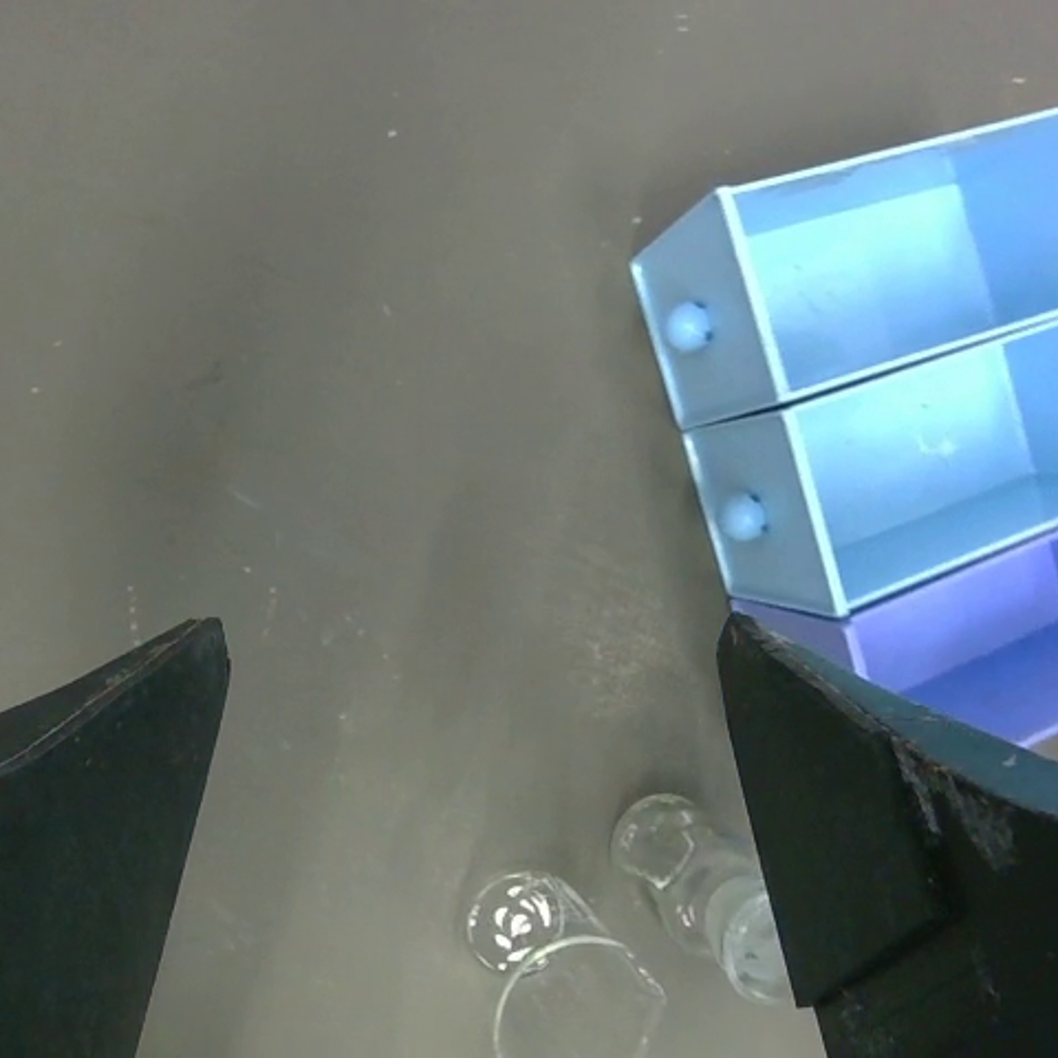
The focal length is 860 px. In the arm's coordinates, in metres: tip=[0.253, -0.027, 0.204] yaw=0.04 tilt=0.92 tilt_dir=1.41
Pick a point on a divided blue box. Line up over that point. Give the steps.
Divided blue box: at (845, 497)
Spot straight below the gripper: (352, 591)
Offset right in the picture ≈ 0.214 m
Offset up in the picture ≈ 0.039 m
Picture right, in the arm's axes = (cos(yaw), sin(yaw)) = (cos(0.04), sin(0.04)) = (0.999, 0.040)
Picture up, in the arm's axes = (-sin(yaw), cos(yaw)) = (-0.040, 0.999)
Move = offset right · picture right + offset up · picture up = 0.214 · (0.999, 0.040) + 0.039 · (-0.040, 0.999) = (0.212, 0.048) m
Target = tip + move = (0.253, -0.027) + (0.212, 0.048) = (0.465, 0.021) m
Distance to move = √(0.212² + 0.048²) = 0.217 m
Lined up to begin with (within 0.02 m)? 0.217 ≥ 0.02, so no
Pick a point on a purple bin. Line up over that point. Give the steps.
Purple bin: at (1028, 640)
Spot straight below the gripper: (352, 591)
Offset right in the picture ≈ 0.311 m
Offset up in the picture ≈ -0.026 m
Picture right, in the arm's axes = (cos(yaw), sin(yaw)) = (cos(0.04), sin(0.04)) = (0.999, 0.040)
Picture up, in the arm's axes = (-sin(yaw), cos(yaw)) = (-0.040, 0.999)
Move = offset right · picture right + offset up · picture up = 0.311 · (0.999, 0.040) + (-0.026) · (-0.040, 0.999) = (0.312, -0.014) m
Target = tip + move = (0.253, -0.027) + (0.312, -0.014) = (0.565, -0.041) m
Distance to move = √(0.312² + (-0.014)²) = 0.312 m
Lined up to begin with (within 0.02 m)? 0.312 ≥ 0.02, so no
